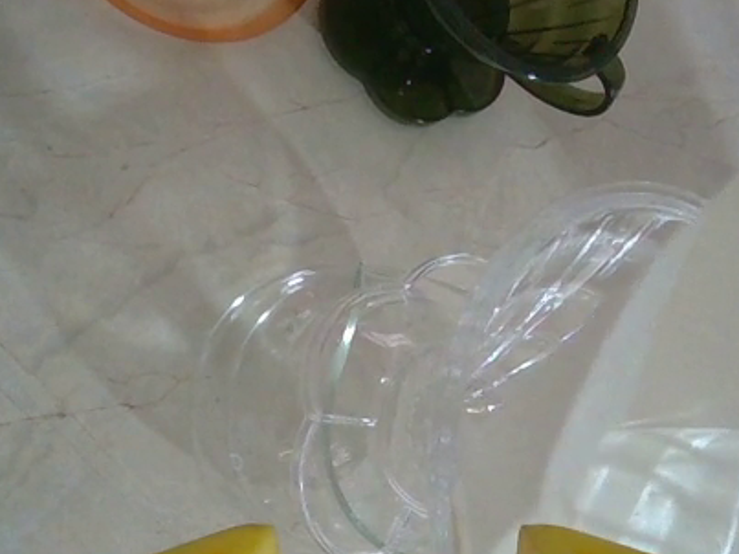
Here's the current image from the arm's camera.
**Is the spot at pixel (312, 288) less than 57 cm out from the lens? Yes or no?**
Yes.

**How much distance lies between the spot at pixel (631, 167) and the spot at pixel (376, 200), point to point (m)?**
That's roughly 0.157 m.

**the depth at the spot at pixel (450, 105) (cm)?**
The camera is 31.6 cm from the spot at pixel (450, 105).

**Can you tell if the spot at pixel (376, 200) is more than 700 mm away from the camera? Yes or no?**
No.

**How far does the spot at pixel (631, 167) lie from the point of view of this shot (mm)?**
The depth is 381 mm.

